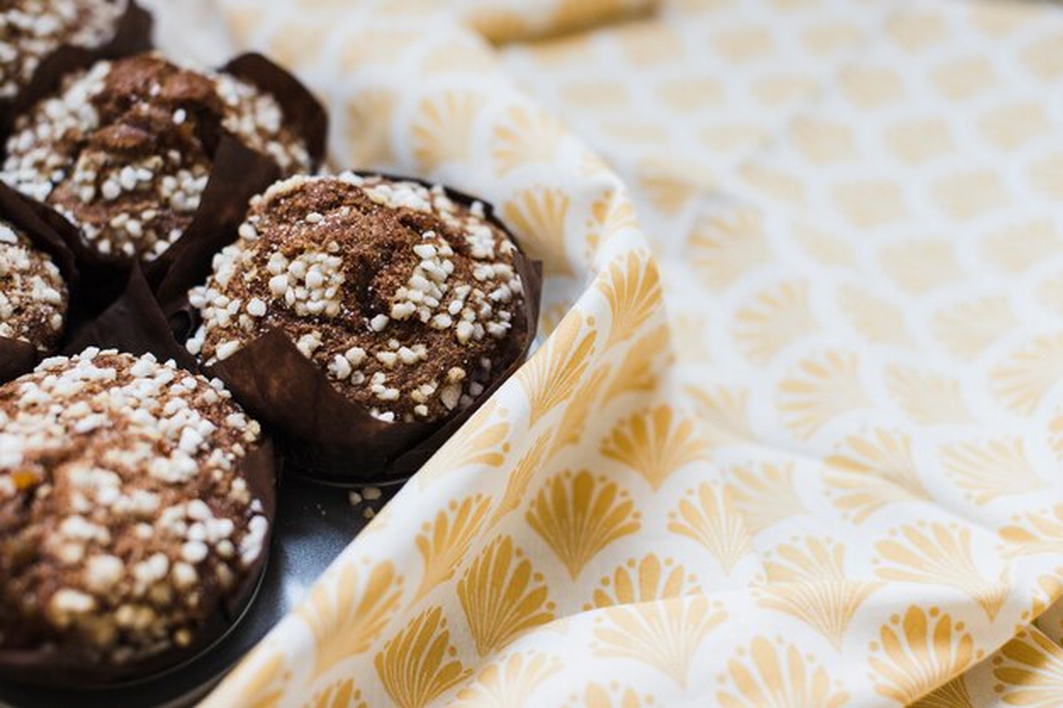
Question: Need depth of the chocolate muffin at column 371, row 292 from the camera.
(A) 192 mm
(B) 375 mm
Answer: B

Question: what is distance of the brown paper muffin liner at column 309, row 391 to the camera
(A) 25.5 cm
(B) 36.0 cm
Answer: B

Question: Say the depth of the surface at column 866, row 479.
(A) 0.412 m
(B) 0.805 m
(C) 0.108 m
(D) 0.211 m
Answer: A

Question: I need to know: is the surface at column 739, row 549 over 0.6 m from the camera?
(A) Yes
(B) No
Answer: B

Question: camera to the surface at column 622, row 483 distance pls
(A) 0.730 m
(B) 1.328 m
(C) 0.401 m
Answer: C

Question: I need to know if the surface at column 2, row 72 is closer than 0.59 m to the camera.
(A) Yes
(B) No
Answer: A

